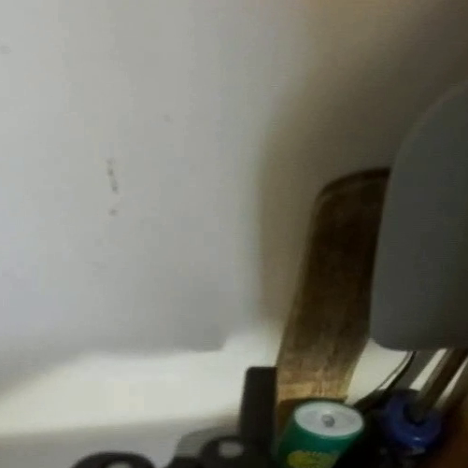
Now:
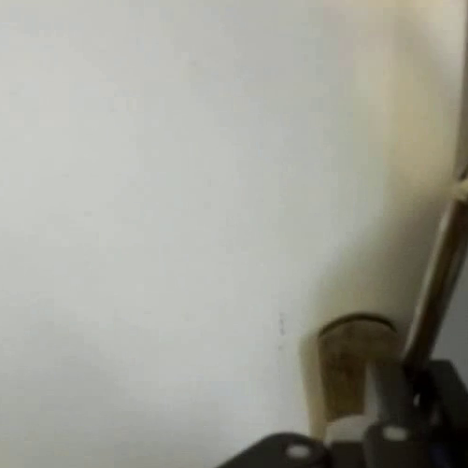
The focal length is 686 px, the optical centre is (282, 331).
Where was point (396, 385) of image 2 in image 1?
on the gripper
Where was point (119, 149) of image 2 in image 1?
out of view
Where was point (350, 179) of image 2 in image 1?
out of view
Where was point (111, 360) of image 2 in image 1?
out of view
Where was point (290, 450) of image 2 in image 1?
on the gripper
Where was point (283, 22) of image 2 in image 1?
out of view
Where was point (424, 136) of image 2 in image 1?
out of view
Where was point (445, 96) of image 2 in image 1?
out of view
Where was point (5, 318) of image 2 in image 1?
out of view
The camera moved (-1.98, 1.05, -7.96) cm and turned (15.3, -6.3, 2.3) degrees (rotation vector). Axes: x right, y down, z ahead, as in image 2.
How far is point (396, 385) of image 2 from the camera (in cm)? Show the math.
Match in image 1: it moves with the camera, so can't triangulate
Depth by eye ≈ 15.1 cm
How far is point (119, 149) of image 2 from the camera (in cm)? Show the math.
Match in image 1: out of view, so can't triangulate
Depth by eye ≈ 18.6 cm
